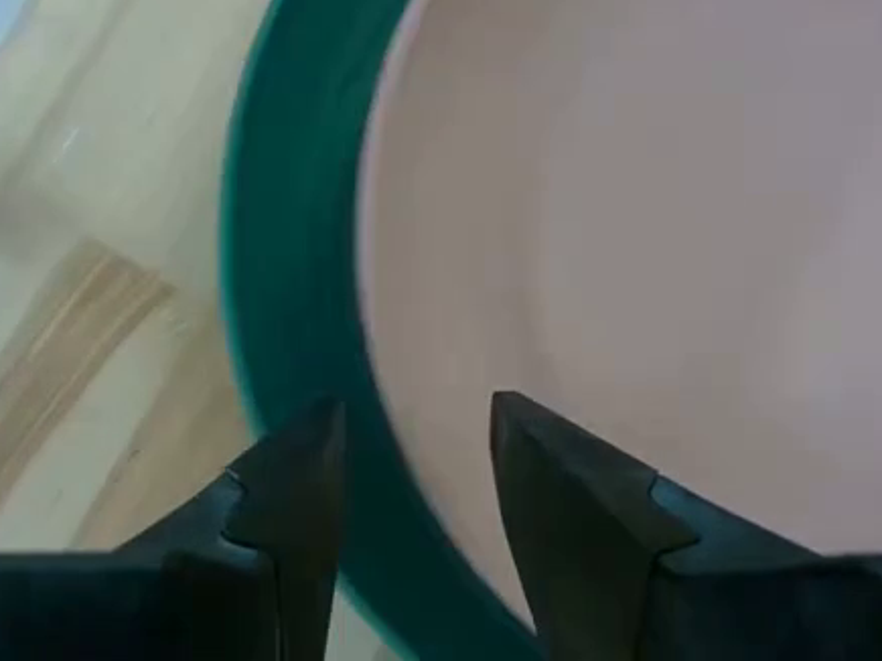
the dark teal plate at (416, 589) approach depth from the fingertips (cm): 1.7
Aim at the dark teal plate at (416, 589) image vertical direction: down
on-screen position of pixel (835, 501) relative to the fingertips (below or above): below
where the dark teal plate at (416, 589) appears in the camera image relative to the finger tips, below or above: below
